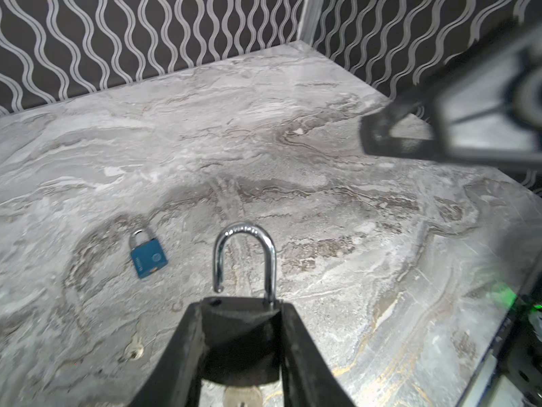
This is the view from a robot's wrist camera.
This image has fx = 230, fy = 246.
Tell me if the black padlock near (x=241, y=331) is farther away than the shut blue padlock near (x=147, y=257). No.
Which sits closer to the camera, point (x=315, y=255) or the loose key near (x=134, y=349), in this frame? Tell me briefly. The closer one is the loose key near (x=134, y=349).
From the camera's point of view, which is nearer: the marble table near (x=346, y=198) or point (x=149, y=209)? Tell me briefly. It's point (x=149, y=209).
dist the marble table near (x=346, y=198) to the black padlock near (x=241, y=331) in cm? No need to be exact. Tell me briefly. About 36 cm, straight-line.
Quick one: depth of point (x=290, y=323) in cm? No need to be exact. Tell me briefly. Maybe 8 cm.
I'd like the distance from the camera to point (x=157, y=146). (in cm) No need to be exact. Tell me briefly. Somewhere near 39 cm.
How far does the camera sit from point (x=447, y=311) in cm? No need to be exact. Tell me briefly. Point (x=447, y=311) sits about 34 cm away.
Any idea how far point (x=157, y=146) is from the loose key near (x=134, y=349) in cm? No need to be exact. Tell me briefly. roughly 29 cm
